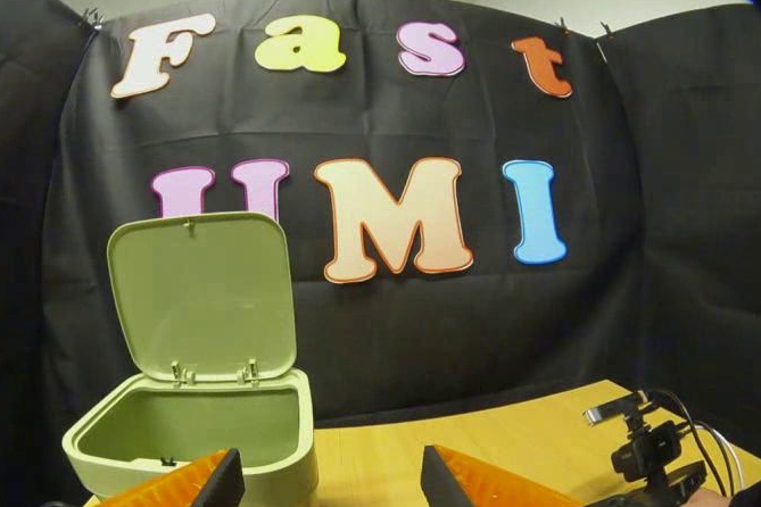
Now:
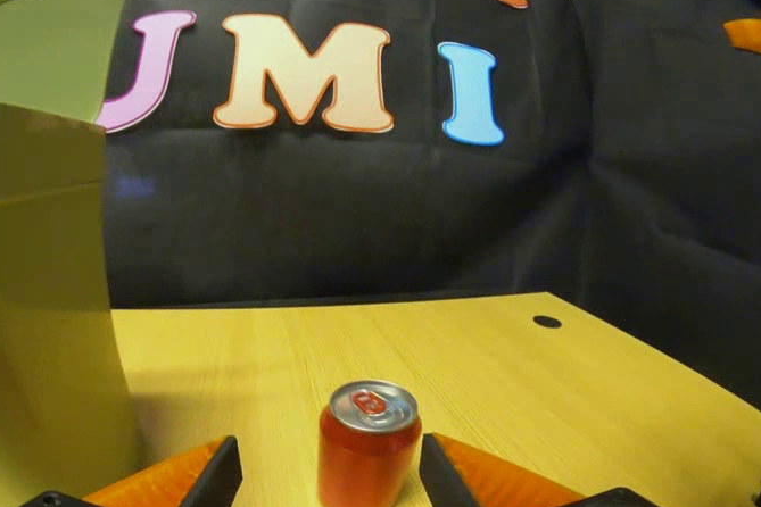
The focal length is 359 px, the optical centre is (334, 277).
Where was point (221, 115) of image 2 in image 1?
[330, 272]
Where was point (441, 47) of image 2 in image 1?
[506, 168]
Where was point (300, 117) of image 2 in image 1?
[396, 266]
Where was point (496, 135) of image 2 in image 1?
[560, 250]
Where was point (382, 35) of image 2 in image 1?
[454, 167]
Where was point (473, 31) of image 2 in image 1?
[530, 139]
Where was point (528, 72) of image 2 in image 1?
[581, 171]
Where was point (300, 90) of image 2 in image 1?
[393, 239]
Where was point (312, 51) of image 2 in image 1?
[397, 197]
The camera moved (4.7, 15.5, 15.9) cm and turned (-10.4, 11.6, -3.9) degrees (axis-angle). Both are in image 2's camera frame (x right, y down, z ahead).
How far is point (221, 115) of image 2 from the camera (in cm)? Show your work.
Match in image 1: (330, 272)
Lens distortion: too large to triangulate
Estimated depth ≈ 53.6 cm
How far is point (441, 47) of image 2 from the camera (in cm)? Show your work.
Match in image 1: (506, 168)
Lens distortion: too large to triangulate
Estimated depth ≈ 58.2 cm
